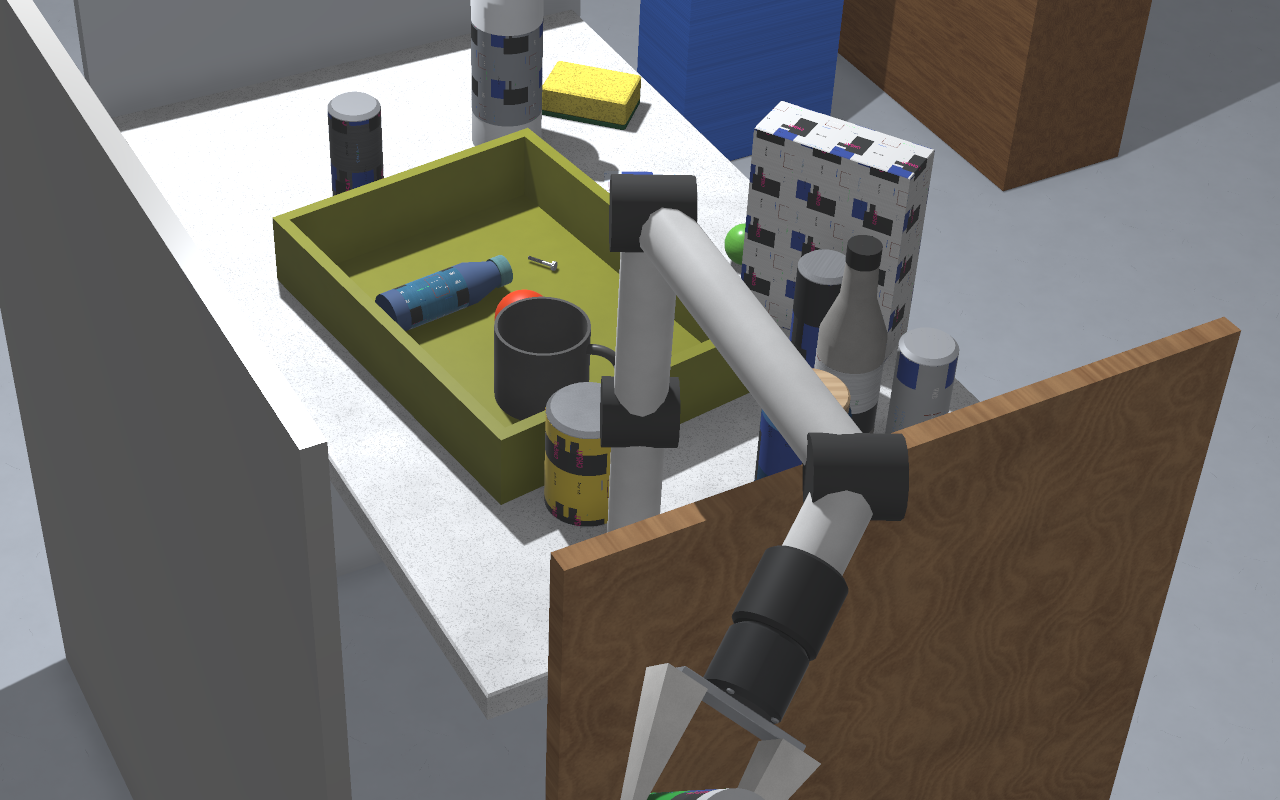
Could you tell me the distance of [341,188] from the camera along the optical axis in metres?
2.146

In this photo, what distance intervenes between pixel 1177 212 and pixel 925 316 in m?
0.579

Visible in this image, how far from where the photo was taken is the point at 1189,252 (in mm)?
3606

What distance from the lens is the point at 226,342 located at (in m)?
1.510

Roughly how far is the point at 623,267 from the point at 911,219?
1.599ft

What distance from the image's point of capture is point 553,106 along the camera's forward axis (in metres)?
2.346

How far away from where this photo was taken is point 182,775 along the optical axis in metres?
2.221

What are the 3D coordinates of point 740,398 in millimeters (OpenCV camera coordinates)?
(95, -1, 1987)

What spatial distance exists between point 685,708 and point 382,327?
0.759 meters

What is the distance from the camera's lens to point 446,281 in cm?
203.7

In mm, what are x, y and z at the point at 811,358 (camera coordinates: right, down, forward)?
(160, -39, 1969)

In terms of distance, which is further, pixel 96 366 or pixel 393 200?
pixel 393 200

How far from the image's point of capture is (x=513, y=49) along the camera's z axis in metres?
2.204

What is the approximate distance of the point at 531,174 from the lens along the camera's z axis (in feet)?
7.222

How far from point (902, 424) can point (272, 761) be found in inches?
24.43

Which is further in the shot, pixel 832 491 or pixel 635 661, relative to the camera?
pixel 635 661

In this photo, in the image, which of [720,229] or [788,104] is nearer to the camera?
[788,104]
